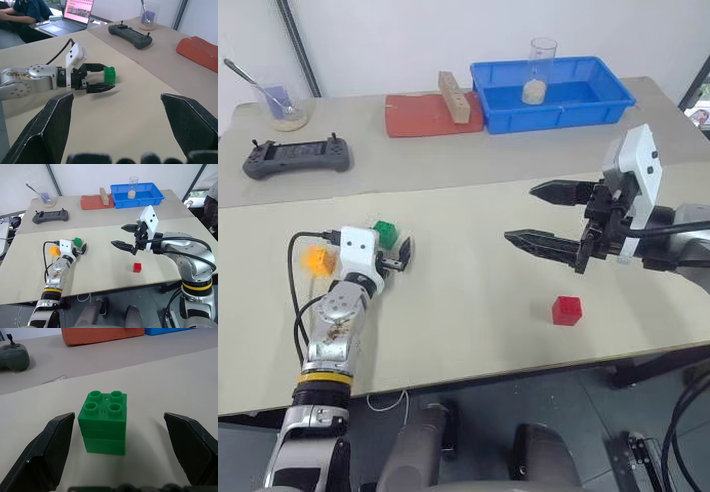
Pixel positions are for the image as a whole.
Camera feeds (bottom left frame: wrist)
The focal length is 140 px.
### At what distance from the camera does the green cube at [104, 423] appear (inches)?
3.3 in

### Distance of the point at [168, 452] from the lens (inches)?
4.0 in

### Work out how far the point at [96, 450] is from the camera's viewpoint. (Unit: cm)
10.3 cm

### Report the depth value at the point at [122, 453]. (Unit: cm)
10.3 cm

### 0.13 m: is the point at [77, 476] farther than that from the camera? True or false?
false

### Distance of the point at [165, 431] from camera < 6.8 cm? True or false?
false

